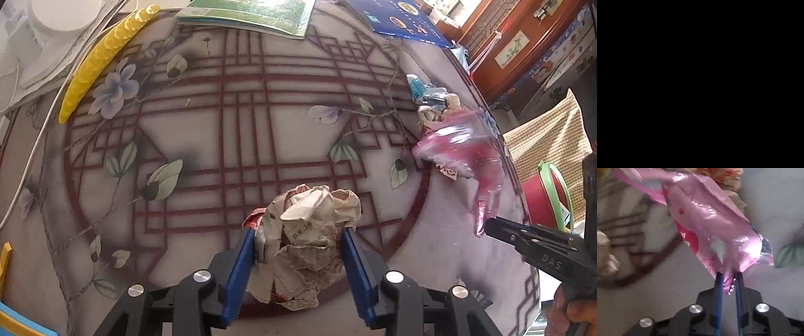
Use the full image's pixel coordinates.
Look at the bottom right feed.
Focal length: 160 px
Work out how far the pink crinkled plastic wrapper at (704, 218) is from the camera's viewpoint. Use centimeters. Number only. 11.3
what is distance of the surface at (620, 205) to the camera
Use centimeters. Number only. 25.4
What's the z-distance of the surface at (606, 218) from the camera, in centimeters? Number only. 26.5
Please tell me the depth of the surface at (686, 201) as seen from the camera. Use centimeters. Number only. 11.2
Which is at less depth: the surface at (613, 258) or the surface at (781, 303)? surface at (781, 303)
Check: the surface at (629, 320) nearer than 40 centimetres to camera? yes
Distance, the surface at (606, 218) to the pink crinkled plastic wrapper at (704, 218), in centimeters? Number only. 23.8
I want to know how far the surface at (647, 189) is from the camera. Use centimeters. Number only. 11.6
